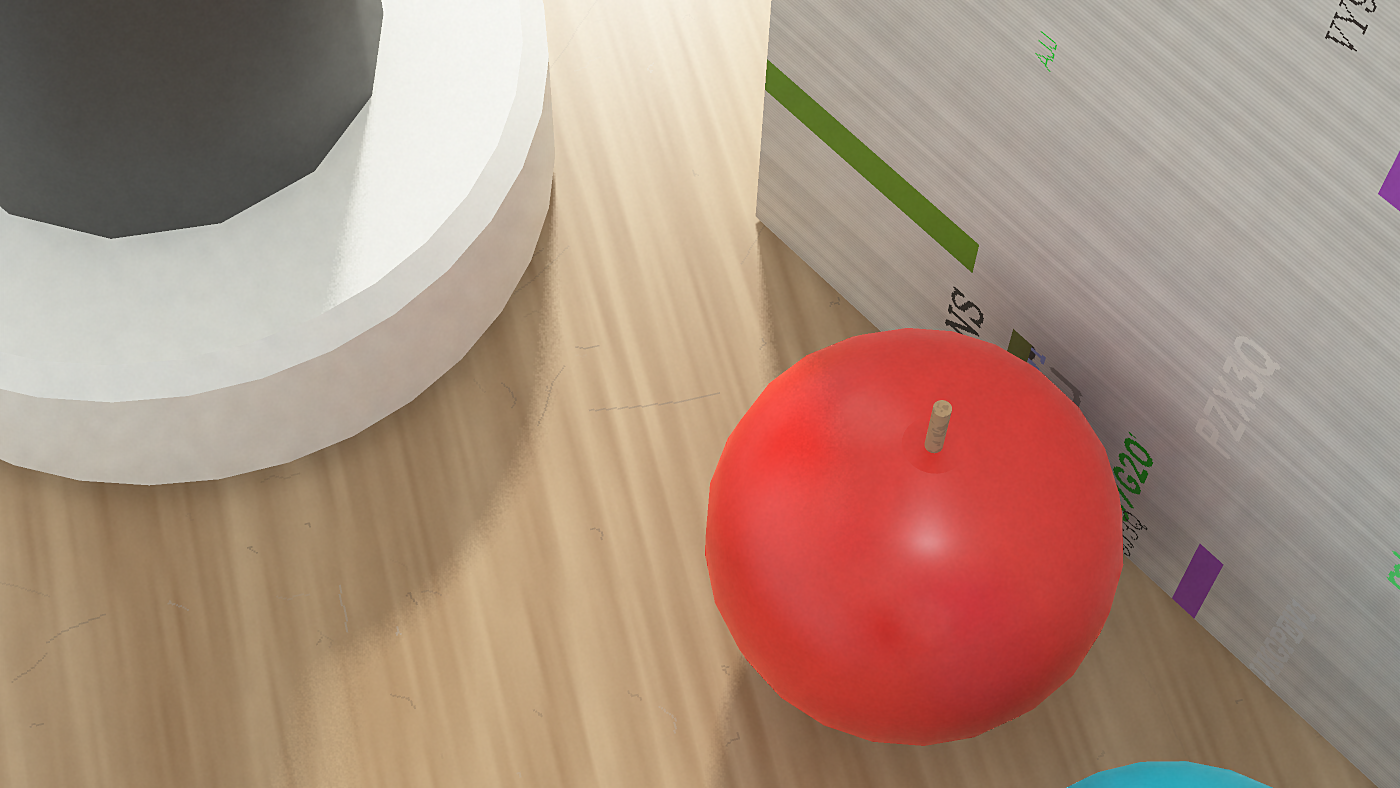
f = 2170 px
Guess how far the spot at 126,538 is from the lens. Tell me briefly. Estimated at 34.4 cm.
Measure how far the spot at 219,156 and the spot at 143,162 are from each other. Tell me briefly. About 1.1 cm, straight-line.
Is the spot at 143,162 less than 15 cm out from the lens? Write 1 for yes and 0 for no. 0
